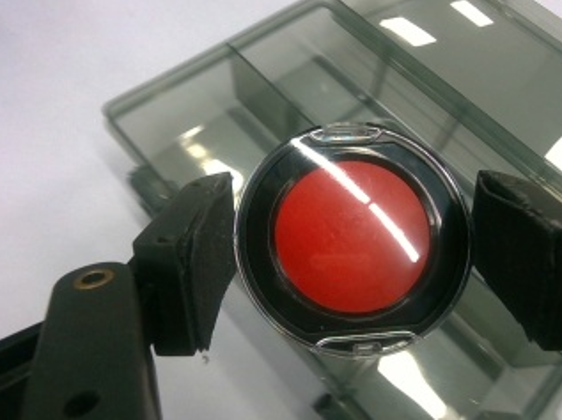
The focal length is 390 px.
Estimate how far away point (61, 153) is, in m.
0.195
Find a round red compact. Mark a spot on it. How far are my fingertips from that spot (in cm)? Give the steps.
Where the fingertips would meet: pixel (356, 229), depth ≈ 11.2 cm
Round red compact: pixel (353, 238), depth ≈ 8.7 cm
Forward = object depth − fingertip depth = 8.7 − 11.2 = -2.5 cm
Right of the fingertips ≈ -0.3 cm
Down from the fingertips ≈ 0.0 cm
Total distance = √(forward² + right² + down²) = √((-2.5)² + (-0.3)² + 0.0²) = 2.5 cm
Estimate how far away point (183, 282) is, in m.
0.069
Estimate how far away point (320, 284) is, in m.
0.085
